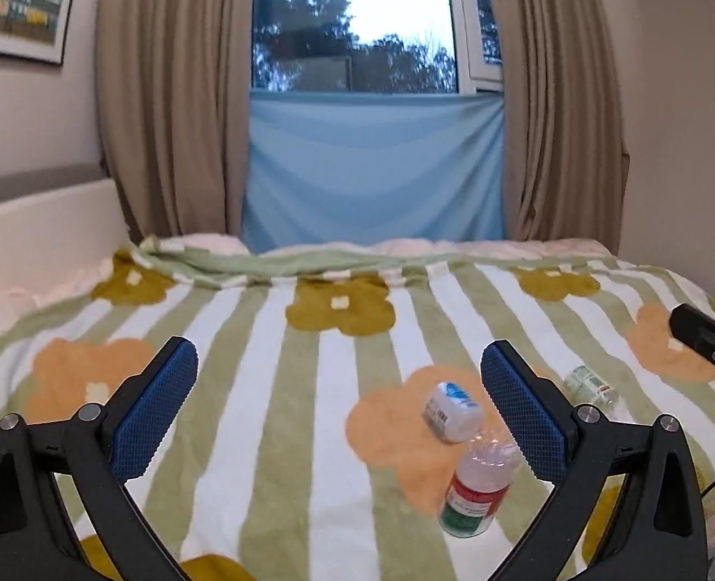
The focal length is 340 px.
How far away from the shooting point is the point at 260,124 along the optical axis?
3.674ft

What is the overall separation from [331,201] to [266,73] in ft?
1.889

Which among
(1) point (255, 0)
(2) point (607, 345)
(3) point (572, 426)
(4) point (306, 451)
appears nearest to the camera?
(3) point (572, 426)

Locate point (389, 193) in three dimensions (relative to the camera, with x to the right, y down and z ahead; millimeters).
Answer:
(130, -376, 1293)

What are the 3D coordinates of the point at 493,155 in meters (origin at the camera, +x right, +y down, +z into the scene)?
(0.565, -0.538, 1.235)

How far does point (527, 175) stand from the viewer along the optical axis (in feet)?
3.720

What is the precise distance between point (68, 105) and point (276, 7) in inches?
34.79

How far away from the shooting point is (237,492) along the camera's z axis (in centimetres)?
35.4

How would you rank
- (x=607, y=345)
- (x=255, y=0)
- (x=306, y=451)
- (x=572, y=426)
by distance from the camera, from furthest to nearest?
1. (x=255, y=0)
2. (x=607, y=345)
3. (x=306, y=451)
4. (x=572, y=426)

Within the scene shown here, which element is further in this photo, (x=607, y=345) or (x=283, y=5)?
(x=283, y=5)

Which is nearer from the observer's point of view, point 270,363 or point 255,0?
point 270,363

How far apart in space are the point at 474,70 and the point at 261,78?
2.794ft

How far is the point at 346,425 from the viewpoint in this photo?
0.488 metres

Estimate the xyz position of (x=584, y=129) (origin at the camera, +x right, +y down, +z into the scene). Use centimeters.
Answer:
(92.8, -61.4, 102.9)

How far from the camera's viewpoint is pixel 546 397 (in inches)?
3.21

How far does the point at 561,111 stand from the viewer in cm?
101.5

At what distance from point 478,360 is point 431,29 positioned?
1.233 meters

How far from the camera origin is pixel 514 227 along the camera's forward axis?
1232mm

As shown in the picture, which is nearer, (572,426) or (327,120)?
(572,426)

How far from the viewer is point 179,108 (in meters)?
0.895

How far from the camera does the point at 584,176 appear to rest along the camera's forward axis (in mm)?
1116

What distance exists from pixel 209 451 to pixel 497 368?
1.471 feet

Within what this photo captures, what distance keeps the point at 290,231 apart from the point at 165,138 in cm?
59.3
